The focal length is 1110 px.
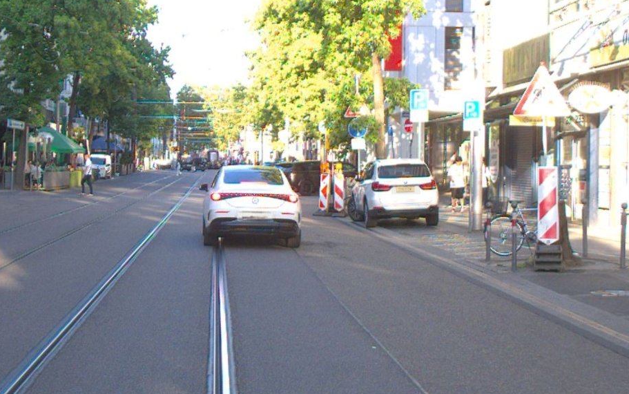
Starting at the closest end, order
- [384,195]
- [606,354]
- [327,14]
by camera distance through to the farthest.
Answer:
[606,354]
[384,195]
[327,14]

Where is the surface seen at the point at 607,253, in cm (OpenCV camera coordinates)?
(491, 90, 1915)

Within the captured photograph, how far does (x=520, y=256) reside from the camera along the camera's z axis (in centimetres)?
1907

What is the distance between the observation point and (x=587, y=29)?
27.4 metres

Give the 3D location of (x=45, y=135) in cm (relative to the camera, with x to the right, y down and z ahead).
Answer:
(-1593, -342, 6508)

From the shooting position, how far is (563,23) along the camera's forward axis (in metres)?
29.4

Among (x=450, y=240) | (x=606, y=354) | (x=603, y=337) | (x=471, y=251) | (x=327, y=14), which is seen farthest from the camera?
(x=327, y=14)

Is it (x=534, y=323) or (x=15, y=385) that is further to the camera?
(x=534, y=323)

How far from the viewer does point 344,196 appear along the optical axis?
116 ft

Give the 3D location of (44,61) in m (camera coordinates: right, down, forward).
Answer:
(-13.18, -6.32, 53.61)

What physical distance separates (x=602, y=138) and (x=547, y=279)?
12.9 m

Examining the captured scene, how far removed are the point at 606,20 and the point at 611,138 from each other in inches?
114

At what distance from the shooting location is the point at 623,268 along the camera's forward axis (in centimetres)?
1679

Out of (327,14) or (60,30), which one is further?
(60,30)

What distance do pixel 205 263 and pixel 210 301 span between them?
4.50 metres

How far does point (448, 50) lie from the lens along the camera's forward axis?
51.6m

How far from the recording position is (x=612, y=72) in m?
27.3

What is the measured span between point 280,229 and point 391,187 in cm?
962

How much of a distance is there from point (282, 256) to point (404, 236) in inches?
286

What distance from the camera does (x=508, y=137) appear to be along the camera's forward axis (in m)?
36.5

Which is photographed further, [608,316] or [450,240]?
[450,240]

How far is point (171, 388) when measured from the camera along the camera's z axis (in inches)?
299

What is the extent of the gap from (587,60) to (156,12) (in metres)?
47.6
